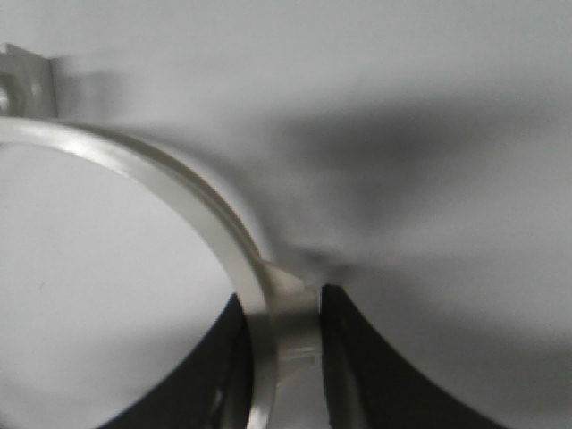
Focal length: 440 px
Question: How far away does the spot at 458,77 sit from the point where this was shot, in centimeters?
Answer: The depth is 13.4 cm.

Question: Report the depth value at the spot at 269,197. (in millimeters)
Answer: Close to 138 mm.

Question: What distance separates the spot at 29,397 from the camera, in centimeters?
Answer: Estimated at 14.6 cm.

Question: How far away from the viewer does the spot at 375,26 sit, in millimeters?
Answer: 134 mm.

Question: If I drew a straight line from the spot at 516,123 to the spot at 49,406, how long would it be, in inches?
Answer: 6.8 in

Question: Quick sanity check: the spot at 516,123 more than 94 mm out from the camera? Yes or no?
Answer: Yes

